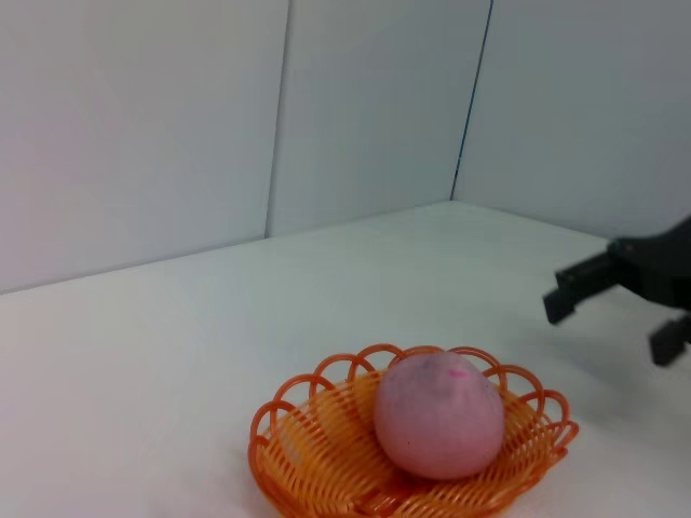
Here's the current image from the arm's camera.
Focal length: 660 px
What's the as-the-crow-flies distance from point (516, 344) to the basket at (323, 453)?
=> about 9 in
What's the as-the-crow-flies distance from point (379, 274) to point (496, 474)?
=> about 11 in
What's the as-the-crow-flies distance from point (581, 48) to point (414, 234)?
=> about 12 in
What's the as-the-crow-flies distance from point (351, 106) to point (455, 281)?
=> about 9 in
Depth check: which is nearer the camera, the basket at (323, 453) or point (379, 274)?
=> the basket at (323, 453)
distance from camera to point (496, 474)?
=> about 13 in
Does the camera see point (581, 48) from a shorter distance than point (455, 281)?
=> no
